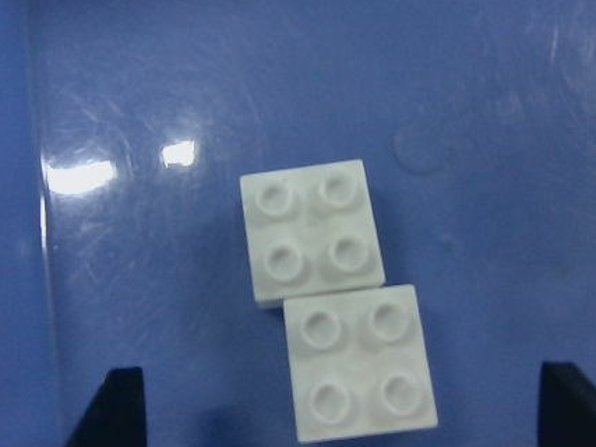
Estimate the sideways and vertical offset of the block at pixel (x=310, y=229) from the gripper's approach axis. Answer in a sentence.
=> To center the block at pixel (x=310, y=229) on the tool axis, the gripper moves 7 mm left and 36 mm up.
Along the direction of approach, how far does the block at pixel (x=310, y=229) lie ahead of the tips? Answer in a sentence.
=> The gripper's remaining advance to be level with the block at pixel (x=310, y=229) is 7 mm.
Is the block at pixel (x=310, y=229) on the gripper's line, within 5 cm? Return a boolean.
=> true
